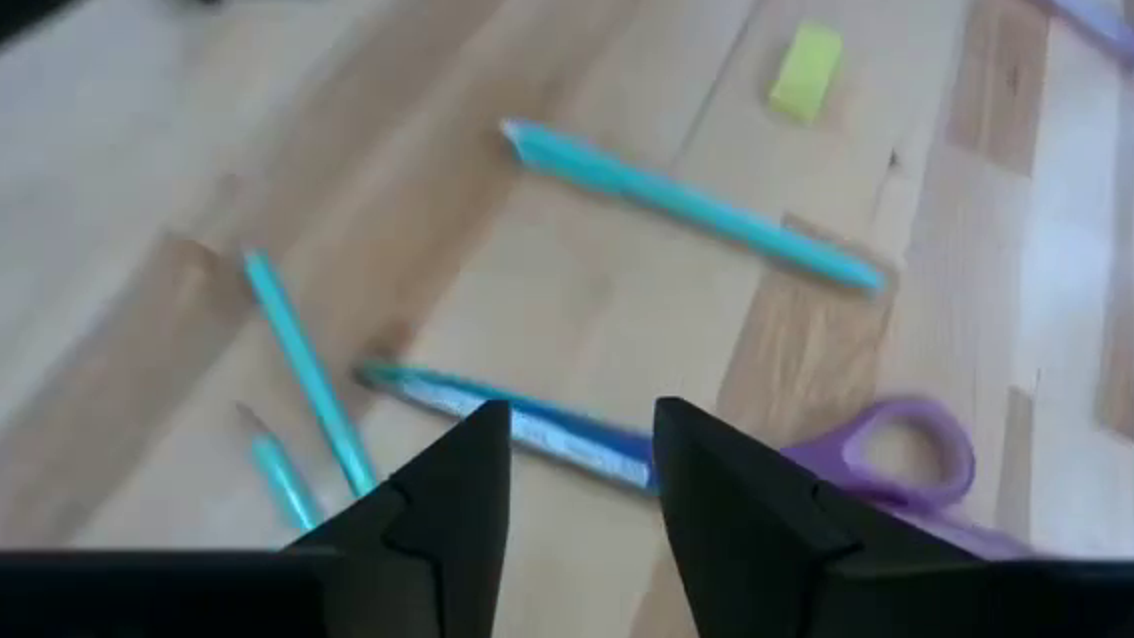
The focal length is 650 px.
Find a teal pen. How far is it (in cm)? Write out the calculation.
Pixel: (553, 153)
Edge pixels: (504, 134), (883, 276)
Size in pixels = sqrt((883 - 504)**2 + (276 - 134)**2) = 405 px
Actual size ~ 14.2 cm
Distance from the camera = focal length * actual size / size in pixels = 650 * 14.2 / 405 = 22.8 cm
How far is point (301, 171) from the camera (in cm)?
21.0
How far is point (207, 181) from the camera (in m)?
0.204
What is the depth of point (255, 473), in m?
0.168
